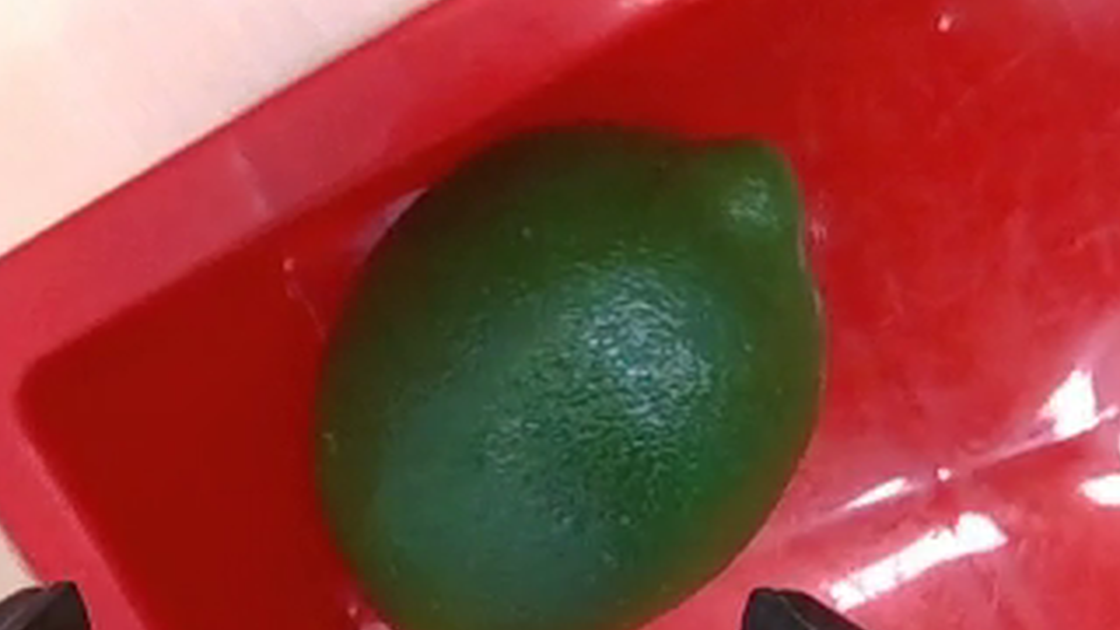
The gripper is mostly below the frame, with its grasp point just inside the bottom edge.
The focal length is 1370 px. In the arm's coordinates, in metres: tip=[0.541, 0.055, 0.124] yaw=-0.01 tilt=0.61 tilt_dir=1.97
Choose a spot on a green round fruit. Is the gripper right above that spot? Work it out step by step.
Green round fruit: pixel (568, 390)
Where the gripper would land: (481, 513)
Error right in the picture ≈ 0.011 m
Error up in the picture ≈ 0.017 m
Picture right, in the arm's axes = (cos(yaw), sin(yaw)) = (cos(-0.01), sin(-0.01)) = (1.000, -0.010)
Picture up, in the arm's axes = (-sin(yaw), cos(yaw)) = (0.010, 1.000)
Move = error right * picture right + error up * picture up = 0.011 * (1.000, -0.010) + 0.017 * (0.010, 1.000) = (0.011, 0.017) m
New position = tip + move = (0.541, 0.055) + (0.011, 0.017) = (0.552, 0.072) m
Length of the move = sqrt(0.011^2 + 0.017^2) = 0.02025 m
Lined up (within 0.02 m)? 0.02025 >= 0.02, so no
